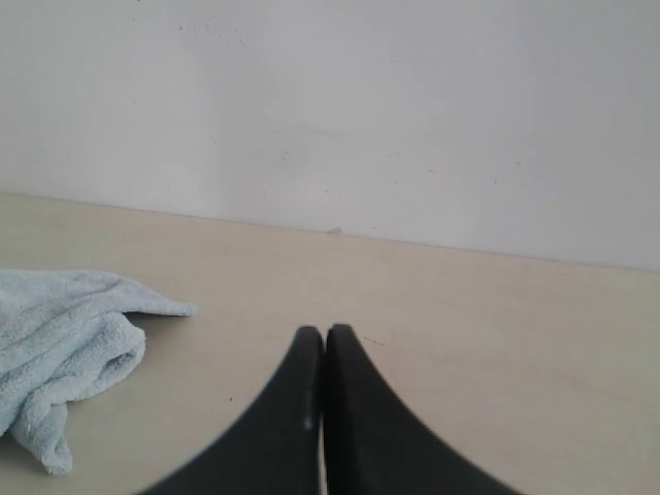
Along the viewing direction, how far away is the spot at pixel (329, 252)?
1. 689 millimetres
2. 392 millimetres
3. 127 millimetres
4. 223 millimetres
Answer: 1. 689 millimetres
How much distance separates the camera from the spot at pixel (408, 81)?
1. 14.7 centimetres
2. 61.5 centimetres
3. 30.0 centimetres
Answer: 2. 61.5 centimetres
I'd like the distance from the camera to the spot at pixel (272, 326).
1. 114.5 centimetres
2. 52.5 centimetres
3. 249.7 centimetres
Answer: 2. 52.5 centimetres
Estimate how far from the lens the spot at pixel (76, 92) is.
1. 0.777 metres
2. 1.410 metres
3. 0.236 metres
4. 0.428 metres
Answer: 1. 0.777 metres
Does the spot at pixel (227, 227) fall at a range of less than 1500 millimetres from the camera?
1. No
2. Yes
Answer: 2. Yes
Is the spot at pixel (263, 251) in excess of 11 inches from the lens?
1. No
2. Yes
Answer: 2. Yes
